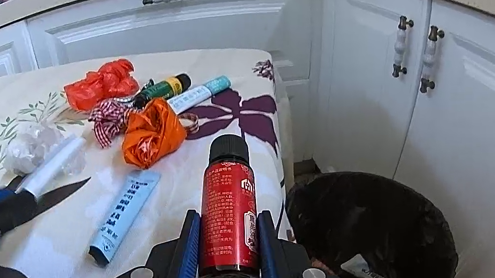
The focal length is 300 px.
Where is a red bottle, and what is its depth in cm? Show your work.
Location: (228, 216)
Edge pixels: (201, 212), (256, 212)
Size in the image = 256 - 201 = 55 px
Physical size ≈ 2.2 cm
Distance from the camera = focal length * physical size / size in the image = 300 * 2.2 / 55 = 12.0 cm
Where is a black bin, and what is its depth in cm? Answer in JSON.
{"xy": [435, 221], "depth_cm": 35.9}
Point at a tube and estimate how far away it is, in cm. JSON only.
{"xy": [367, 275], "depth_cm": 41.3}
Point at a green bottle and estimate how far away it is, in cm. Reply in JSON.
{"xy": [163, 86], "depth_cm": 29.9}
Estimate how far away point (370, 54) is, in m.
0.579
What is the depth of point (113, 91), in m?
0.306
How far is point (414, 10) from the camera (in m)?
0.404
